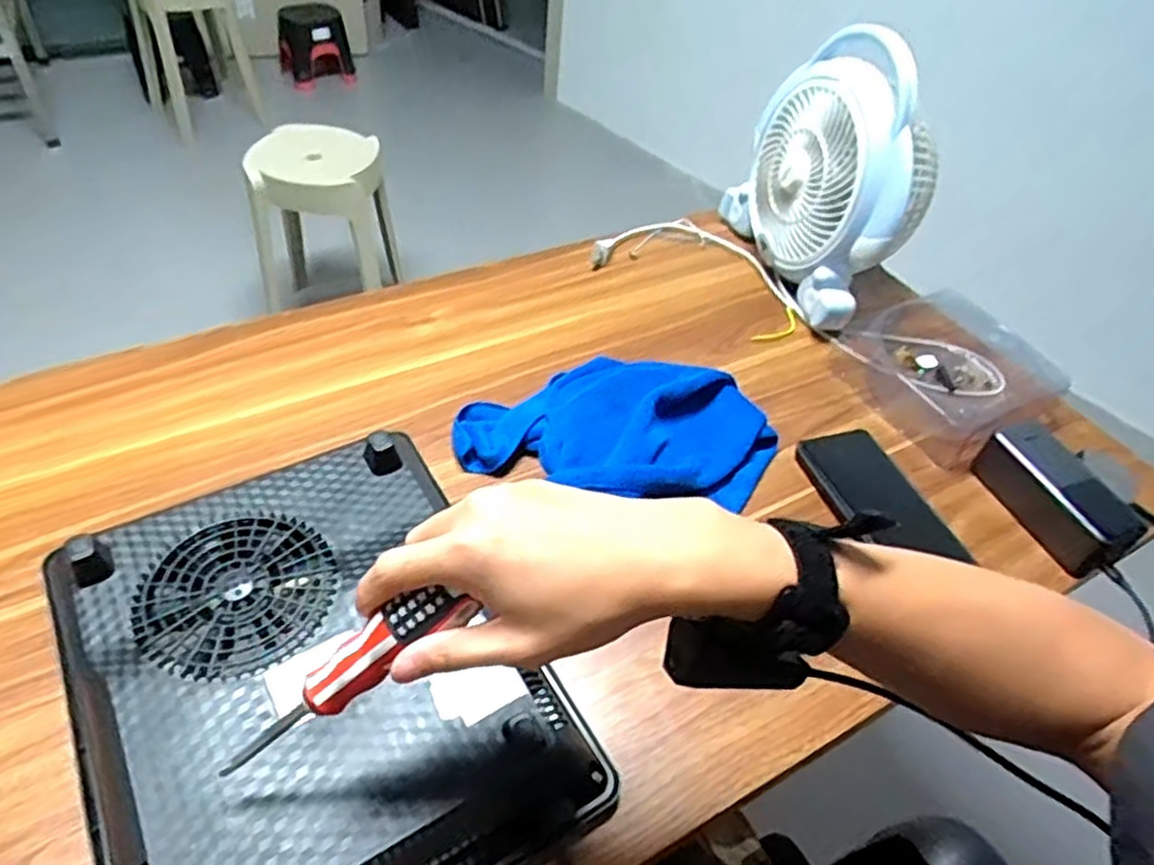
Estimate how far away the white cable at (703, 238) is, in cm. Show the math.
Edge pixels: (590, 258), (802, 310)
Real size across the view ≈ 26.1 cm
Size in pixels = sqrt((802 - 590)^2 + (310 - 258)^2) = 218 px
Focal length ≈ 750 px
Depth = focal length * real size / size in pixels = 750 * 26.1 / 218 = 89.8 cm
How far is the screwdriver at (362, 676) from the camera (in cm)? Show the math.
Edge pixels: (219, 773), (471, 597)
Real size across the view ≈ 14.9 cm
Size in pixels = sqrt((471 - 219)^2 + (773 - 597)^2) = 307 px
Depth = focal length * real size / size in pixels = 750 * 14.9 / 307 = 36.4 cm
